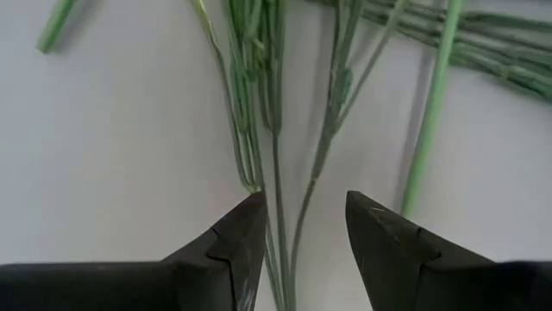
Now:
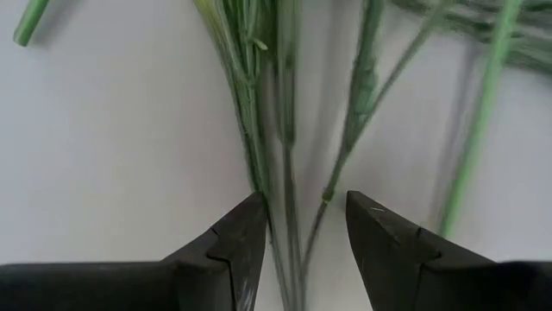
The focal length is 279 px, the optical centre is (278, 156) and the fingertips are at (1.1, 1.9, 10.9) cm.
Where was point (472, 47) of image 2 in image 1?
[425, 50]
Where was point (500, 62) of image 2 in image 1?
[448, 62]
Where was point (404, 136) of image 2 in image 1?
[372, 129]
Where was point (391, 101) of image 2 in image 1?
[362, 97]
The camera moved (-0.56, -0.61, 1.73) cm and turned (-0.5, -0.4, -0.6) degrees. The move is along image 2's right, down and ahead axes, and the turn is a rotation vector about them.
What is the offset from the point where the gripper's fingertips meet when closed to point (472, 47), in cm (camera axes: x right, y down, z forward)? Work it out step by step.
Match in image 1: (425, 50)
Lens distortion: small
Without the rotation = (425, 50) rotated by (0.5, 0.4, 0.6) degrees = (429, 48)
Shift in x = 429 − 472 = -43 px
Pixels from centre = 429 − 278 = 151 px
Depth = (focal length × move right − pixels from centre × move ahead) / shift = (279 × (-0.56) − 151 × 1.73) / (-43) = (-156.24 − 261.23) / (-43) = -417.47 / (-43) = 9.7 cm
Right of the camera = (x − centre x) × depth / focal length = (472 − 278) × 9.7 / 279 = 6.7 cm
Down from the camera = (y − centre y) × depth / focal length = (47 − 156) × 9.7 / 279 = -3.8 cm
Offset = (right, down, depth) − fingertips = (6.7, -3.8, 9.7) − (1.1, 1.9, 10.9) = (5.6, -5.7, -1.2) cm
Between the fingers? no
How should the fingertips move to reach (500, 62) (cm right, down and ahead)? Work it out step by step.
Match in image 1: (448, 62)
Lens distortion: small
Without the rotation = (448, 62) rotated by (0.5, 0.4, 0.6) degrees = (452, 61)
Shift in x = 452 − 500 = -48 px
Pixels from centre = 452 − 278 = 174 px
Depth = (focal length × move right − pixels from centre × move ahead) / shift = (279 × (-0.56) − 174 × 1.73) / (-48) = (-156.24 − 301.02) / (-48) = -457.26 / (-48) = 9.5 cm
Right of the camera ≈ 7.7 cm
Down from the camera ≈ -3.3 cm
Offset = (right, down, depth) − fingertips = (7.7, -3.3, 9.5) − (1.1, 1.9, 10.9) = (6.6, -5.2, -1.4) cm
Between the fingers? no
